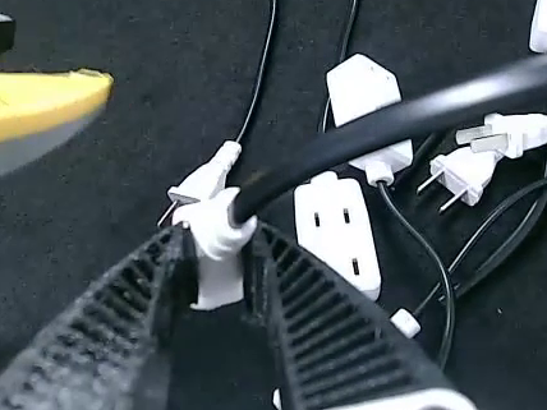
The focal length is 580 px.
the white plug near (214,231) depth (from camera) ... 13 centimetres
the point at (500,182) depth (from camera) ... 25 centimetres
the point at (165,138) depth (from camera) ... 28 centimetres
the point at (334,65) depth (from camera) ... 28 centimetres
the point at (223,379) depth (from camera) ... 23 centimetres
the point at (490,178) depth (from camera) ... 24 centimetres
